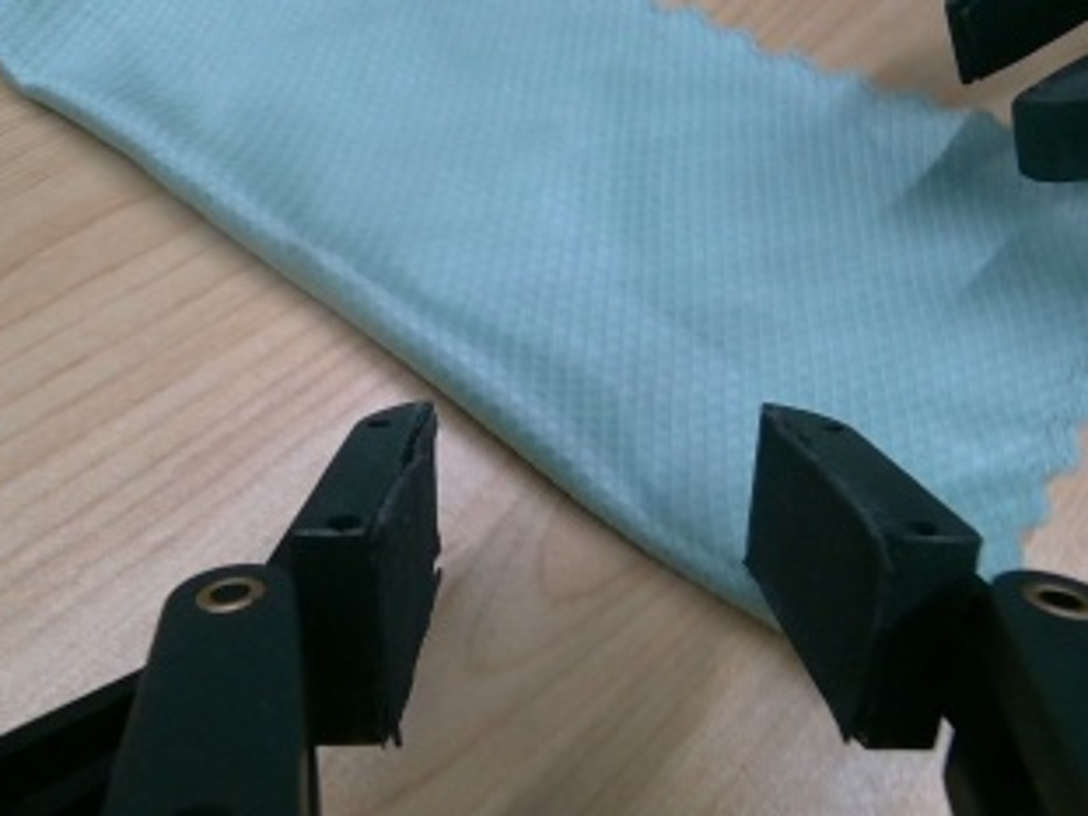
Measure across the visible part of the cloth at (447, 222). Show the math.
Actual size ≈ 22.4 cm
Edge pixels: (13, 80), (1077, 428)
Size in the image = √((1077 − 13)² + (428 − 80)²) = 1119 px
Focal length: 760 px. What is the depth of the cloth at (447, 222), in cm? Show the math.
Distance = focal length × actual size / size in the image = 760 × 22.4 / 1119 = 15.2 cm
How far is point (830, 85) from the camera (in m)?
0.174
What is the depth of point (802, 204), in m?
0.156
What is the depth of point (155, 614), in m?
0.111
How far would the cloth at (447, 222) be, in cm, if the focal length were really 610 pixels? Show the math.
Distance = focal length × actual size / size in the image = 610 × 22.4 / 1119 = 12.2 cm
